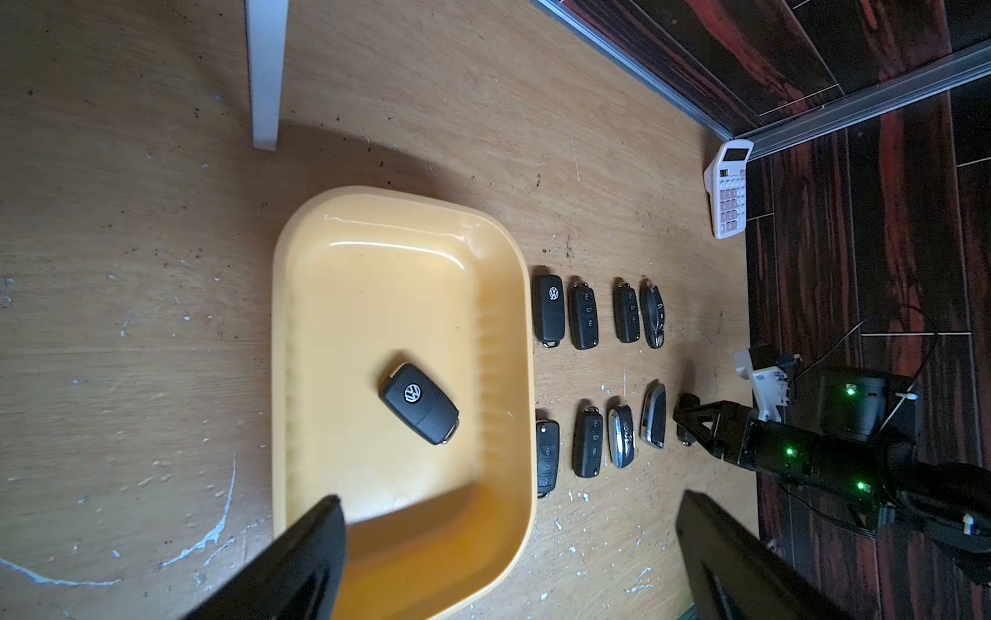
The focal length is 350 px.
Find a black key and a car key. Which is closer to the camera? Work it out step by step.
Black key: pixel (624, 295), depth: about 43.2 cm
Car key: pixel (411, 394), depth: about 25.7 cm
Comparison: 25.7 < 43.2
Answer: car key
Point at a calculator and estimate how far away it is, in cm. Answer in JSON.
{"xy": [728, 169], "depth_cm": 59.8}
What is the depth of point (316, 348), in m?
0.237
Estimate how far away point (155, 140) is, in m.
0.199
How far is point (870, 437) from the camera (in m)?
0.315
